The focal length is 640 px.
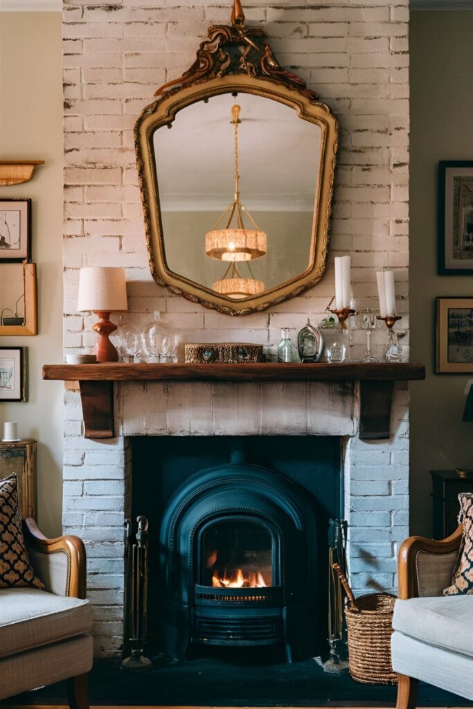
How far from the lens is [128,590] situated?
2777 mm

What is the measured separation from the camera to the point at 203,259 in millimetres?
2838

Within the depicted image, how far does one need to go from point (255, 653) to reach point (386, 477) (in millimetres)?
932

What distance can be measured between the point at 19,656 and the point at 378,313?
1.90 meters

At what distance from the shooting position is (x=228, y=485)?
2768 millimetres

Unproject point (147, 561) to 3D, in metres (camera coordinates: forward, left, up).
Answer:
(2.73, 0.38, -0.88)

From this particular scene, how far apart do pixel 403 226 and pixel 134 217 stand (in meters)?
1.18

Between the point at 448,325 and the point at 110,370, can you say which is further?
the point at 448,325

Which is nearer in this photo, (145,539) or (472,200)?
(145,539)

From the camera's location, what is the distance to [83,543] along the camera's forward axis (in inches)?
101

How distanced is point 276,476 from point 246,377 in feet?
1.74

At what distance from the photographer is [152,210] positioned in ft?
9.22

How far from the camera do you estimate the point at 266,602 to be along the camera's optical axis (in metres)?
2.69

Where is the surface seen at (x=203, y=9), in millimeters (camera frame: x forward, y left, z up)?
(2785, 141, 1494)

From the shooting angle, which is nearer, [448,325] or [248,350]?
[248,350]

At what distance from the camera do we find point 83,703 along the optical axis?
2.20m

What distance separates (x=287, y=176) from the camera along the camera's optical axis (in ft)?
9.34

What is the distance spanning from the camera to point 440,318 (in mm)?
3201

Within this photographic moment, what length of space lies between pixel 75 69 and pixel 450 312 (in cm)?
208

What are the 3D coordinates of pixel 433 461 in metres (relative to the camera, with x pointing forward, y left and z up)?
(3.21, -0.98, -0.53)

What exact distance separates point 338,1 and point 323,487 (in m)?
2.14
